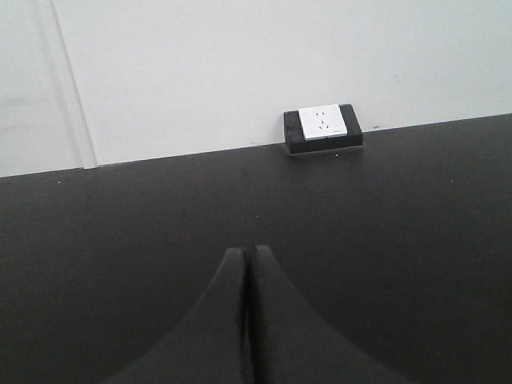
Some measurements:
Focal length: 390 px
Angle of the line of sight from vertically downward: 67°
